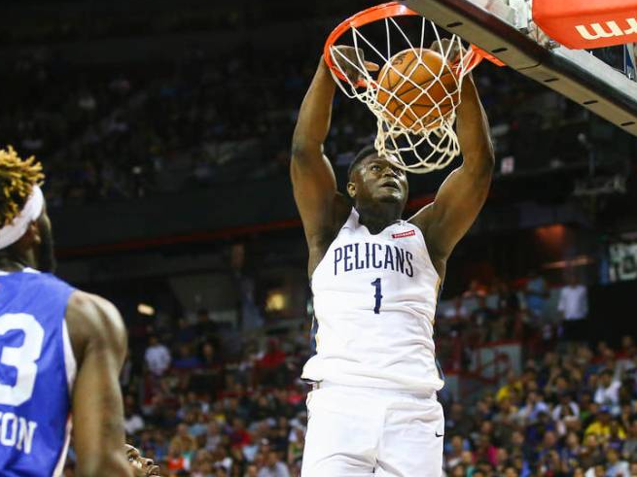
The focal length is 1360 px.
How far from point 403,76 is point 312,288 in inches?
42.3

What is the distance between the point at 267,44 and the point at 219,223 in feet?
18.7

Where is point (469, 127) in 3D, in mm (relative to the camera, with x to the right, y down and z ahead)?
(669, -492, 6009)

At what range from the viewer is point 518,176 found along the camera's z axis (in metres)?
22.2

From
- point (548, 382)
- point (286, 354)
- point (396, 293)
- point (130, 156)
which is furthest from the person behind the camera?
point (130, 156)

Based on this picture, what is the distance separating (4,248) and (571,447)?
42.8ft

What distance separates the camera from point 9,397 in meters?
3.42

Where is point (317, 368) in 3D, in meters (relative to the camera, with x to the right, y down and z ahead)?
(0.00, 0.55, 5.69)

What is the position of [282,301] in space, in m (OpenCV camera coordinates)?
(-0.71, 1.25, 26.80)

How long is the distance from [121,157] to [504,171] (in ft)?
29.3

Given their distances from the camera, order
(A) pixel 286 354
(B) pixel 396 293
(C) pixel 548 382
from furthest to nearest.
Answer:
(A) pixel 286 354 > (C) pixel 548 382 > (B) pixel 396 293

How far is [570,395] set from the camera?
18.0 meters

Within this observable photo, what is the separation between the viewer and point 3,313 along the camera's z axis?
138 inches

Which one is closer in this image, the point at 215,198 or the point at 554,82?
the point at 554,82

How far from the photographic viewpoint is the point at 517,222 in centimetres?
2545

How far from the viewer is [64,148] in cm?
2880

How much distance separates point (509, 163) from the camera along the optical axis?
72.7ft

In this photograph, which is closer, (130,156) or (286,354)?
(286,354)

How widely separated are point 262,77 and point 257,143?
2.73 meters

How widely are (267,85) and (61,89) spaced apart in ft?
16.3

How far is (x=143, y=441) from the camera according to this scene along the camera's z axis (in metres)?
20.6

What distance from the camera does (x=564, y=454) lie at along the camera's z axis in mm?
16118

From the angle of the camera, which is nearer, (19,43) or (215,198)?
(215,198)
